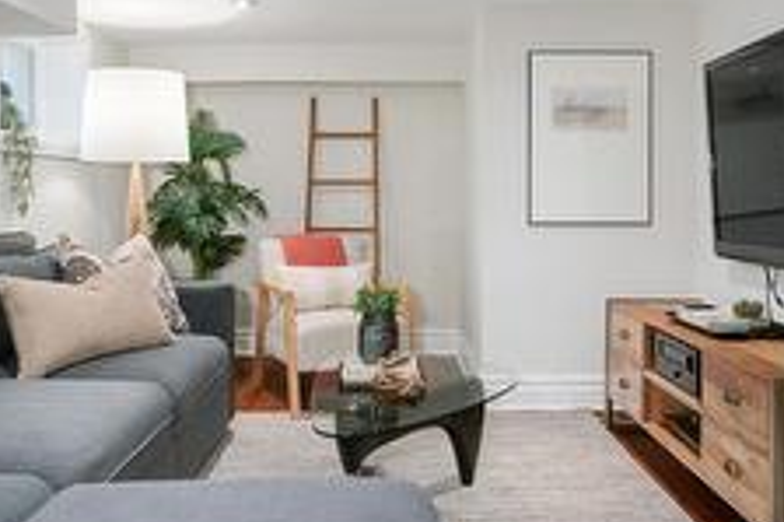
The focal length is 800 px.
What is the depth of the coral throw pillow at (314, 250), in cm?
469.1
